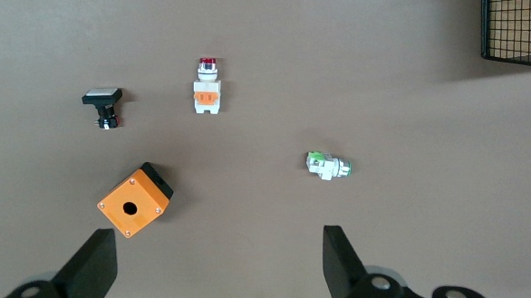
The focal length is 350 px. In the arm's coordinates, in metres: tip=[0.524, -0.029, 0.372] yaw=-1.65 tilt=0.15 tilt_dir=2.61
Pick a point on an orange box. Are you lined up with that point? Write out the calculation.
Orange box: pixel (139, 200)
Where the gripper would land: (253, 86)
Gap right in the picture ~ -0.170 m
Gap up in the picture ~ -0.157 m
Picture right, in the arm's axes = (cos(yaw), sin(yaw)) = (cos(-1.65), sin(-1.65)) = (-0.079, -0.997)
Picture up, in the arm's axes = (-sin(yaw), cos(yaw)) = (0.997, -0.079)
Move = gap right * picture right + gap up * picture up = -0.170 * (-0.079, -0.997) + (-0.157) * (0.997, -0.079) = (-0.143, 0.182) m
New position = tip + move = (0.524, -0.029) + (-0.143, 0.182) = (0.381, 0.153) m
Distance to move = sqrt((-0.143)**2 + 0.182**2) = 0.231 m
Lined up (within 0.02 m)? 0.231 >= 0.02, so no
